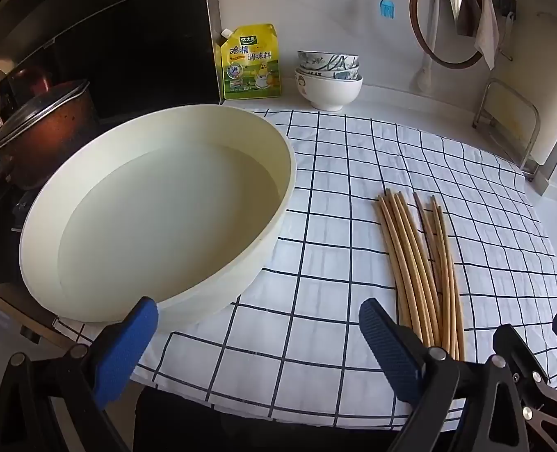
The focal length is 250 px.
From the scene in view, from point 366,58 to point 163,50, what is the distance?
0.441 meters

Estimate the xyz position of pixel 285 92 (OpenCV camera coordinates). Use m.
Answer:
(0.020, -0.303, 0.515)

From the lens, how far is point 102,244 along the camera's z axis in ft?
0.700

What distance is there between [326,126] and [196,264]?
0.319m

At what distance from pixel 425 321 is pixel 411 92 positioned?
21.60 inches

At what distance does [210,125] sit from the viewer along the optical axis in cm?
30.4

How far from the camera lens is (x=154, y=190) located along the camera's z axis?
26.5 cm

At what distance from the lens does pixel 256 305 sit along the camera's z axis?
0.203m

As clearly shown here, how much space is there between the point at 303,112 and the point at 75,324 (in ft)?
1.498

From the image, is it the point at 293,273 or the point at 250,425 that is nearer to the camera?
the point at 250,425

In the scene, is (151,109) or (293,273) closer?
(293,273)

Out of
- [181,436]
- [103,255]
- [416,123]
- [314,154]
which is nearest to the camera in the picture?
[181,436]

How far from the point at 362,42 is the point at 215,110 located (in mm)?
398

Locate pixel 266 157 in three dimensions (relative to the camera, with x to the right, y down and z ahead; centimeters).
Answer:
(-1.3, -7.6, 27.4)

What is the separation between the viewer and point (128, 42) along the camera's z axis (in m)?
0.356

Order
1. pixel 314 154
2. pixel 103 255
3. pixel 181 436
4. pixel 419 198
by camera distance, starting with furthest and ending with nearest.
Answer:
pixel 314 154 → pixel 419 198 → pixel 103 255 → pixel 181 436

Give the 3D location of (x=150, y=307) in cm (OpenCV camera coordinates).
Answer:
(-5.4, 3.5, 9.3)

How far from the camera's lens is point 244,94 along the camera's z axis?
49.9cm

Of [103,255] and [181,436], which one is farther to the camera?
[103,255]

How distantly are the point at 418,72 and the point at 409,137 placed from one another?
24.5 cm

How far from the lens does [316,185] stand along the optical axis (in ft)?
1.004

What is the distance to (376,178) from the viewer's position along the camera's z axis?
1.045 ft

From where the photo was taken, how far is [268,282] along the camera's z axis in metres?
0.219
